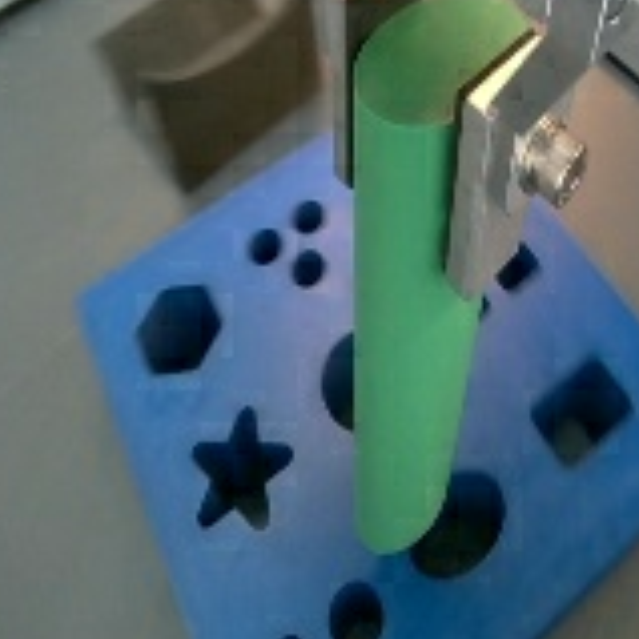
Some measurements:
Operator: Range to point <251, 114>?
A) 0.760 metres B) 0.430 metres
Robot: B)
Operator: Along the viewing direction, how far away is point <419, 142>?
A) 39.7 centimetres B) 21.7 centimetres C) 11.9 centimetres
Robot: C)
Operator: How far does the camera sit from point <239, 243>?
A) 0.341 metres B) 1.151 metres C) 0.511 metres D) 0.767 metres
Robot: A)
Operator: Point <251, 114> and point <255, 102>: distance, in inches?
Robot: 0.3 inches
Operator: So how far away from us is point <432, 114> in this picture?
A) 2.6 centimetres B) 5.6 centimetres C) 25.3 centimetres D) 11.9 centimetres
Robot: D)
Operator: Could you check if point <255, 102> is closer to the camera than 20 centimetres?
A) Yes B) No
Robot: B)
